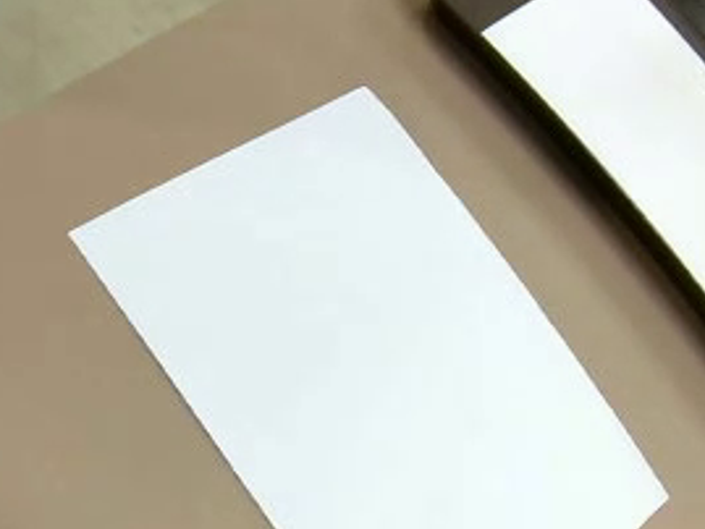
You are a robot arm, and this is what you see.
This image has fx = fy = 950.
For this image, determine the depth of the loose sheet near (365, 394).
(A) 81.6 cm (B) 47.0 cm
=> B
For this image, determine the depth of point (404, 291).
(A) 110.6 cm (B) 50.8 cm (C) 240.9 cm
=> B
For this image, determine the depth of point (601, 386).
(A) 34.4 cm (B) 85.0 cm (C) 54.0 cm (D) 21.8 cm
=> C
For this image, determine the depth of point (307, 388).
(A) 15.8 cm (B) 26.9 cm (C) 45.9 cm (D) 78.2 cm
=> C
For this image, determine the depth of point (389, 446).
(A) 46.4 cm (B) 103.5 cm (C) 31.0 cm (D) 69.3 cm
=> A
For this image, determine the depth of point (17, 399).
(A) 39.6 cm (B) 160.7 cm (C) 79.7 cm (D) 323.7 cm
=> A
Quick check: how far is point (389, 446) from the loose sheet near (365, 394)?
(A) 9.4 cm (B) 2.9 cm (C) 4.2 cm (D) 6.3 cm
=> B
